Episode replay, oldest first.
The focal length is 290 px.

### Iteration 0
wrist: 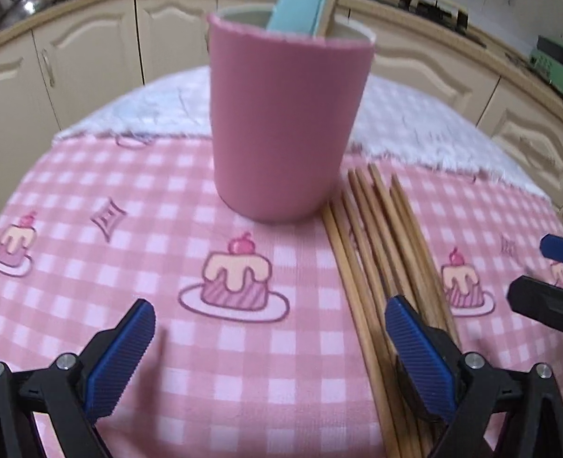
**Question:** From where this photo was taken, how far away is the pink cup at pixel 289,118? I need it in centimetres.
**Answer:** 11.8 cm

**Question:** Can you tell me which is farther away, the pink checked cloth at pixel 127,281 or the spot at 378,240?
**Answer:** the spot at 378,240

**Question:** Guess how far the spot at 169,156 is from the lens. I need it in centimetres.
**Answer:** 19.7 cm


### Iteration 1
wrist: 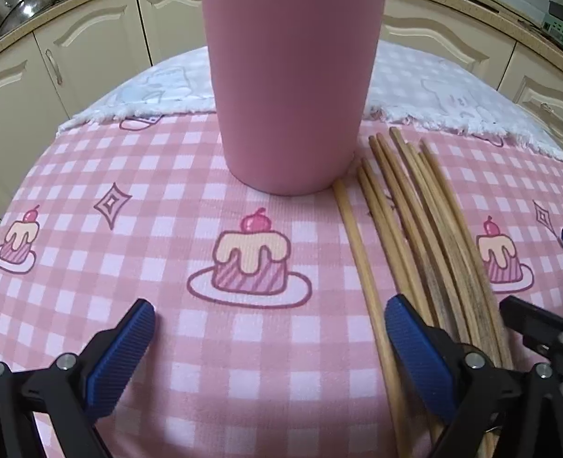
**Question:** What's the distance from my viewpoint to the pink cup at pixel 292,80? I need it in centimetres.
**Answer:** 10.0 cm


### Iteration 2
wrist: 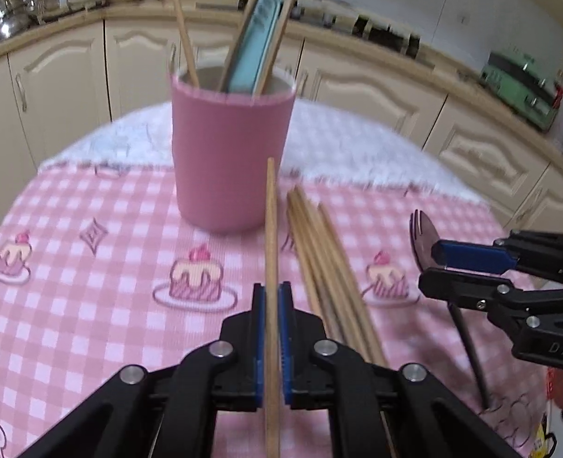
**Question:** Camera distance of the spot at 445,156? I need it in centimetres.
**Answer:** 70.8 cm

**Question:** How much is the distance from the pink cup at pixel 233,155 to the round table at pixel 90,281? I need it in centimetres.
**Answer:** 13.0 cm

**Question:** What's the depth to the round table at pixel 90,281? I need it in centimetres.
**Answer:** 16.3 cm

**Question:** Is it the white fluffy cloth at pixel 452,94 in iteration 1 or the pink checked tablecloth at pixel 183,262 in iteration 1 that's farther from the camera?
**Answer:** the white fluffy cloth


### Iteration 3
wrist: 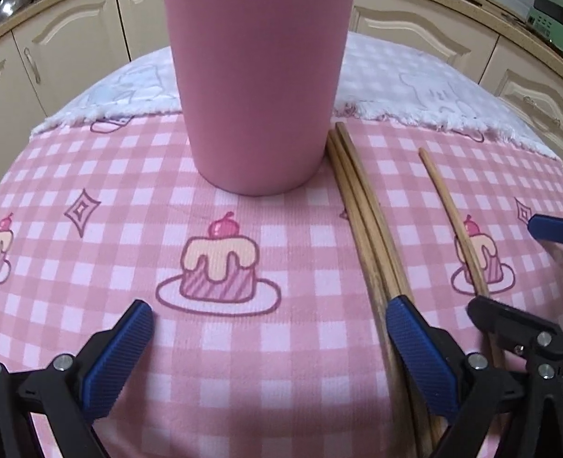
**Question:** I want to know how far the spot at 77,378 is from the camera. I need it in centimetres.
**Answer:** 5.9 cm

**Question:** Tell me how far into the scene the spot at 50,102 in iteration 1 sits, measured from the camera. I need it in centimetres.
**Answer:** 64.5 cm

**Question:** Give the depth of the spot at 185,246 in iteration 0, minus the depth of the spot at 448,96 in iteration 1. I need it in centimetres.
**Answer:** -7.1 cm

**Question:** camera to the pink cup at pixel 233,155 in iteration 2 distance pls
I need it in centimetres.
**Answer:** 16.6 cm

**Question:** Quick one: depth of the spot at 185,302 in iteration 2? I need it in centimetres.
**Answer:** 17.2 cm

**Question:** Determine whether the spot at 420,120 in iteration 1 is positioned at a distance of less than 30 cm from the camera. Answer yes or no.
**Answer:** yes

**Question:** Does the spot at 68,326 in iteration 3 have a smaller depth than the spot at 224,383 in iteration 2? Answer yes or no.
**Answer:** no

